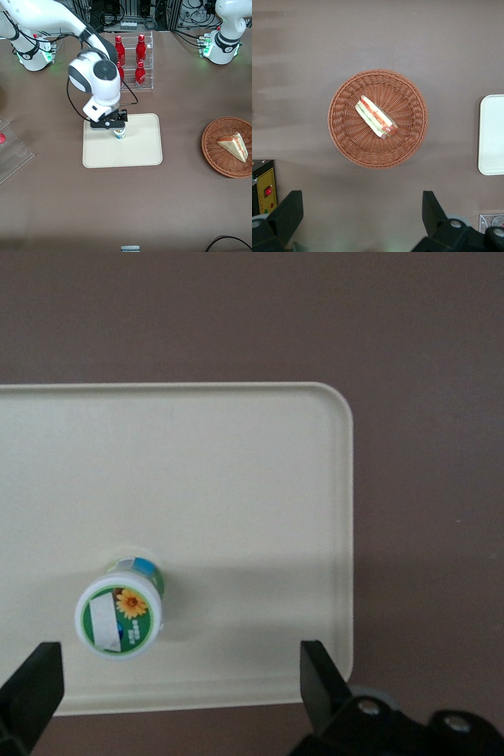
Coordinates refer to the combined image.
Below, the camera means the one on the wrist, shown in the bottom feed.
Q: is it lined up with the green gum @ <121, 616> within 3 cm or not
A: Nope.
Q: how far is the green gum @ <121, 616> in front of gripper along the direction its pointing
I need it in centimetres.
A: 9.9 cm.
